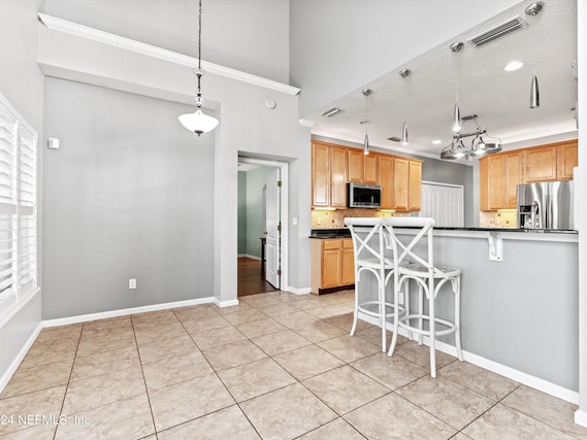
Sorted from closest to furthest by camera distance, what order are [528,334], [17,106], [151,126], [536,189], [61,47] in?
[528,334]
[17,106]
[61,47]
[151,126]
[536,189]

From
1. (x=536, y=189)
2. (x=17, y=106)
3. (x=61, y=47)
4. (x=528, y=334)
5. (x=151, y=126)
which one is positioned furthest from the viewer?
(x=536, y=189)

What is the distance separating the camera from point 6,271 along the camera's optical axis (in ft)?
7.60

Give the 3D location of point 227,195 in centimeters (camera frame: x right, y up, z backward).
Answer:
(-88, 33, -416)

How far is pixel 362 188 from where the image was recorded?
18.5 ft

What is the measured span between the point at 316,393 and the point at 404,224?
1.41 m

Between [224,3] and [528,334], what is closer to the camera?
[528,334]

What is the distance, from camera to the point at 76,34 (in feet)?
11.0

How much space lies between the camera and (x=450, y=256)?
2616mm

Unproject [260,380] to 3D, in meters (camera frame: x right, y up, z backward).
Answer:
(-0.24, -1.17, -2.24)

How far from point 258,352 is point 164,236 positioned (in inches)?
84.3

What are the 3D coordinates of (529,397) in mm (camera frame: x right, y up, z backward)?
(1550, -1162, -1942)

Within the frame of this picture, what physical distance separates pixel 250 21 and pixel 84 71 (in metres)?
2.50

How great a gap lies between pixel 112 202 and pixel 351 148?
3.87 meters

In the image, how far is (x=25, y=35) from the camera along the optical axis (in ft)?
9.09

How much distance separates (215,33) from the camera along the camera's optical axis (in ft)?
14.5

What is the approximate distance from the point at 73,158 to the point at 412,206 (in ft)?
19.0

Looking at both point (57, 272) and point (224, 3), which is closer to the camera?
point (57, 272)

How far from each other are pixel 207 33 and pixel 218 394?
4.48m

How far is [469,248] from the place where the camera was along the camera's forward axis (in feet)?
8.11

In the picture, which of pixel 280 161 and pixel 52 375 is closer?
pixel 52 375

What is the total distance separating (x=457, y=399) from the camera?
6.35 feet

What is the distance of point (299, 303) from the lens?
4.27 m
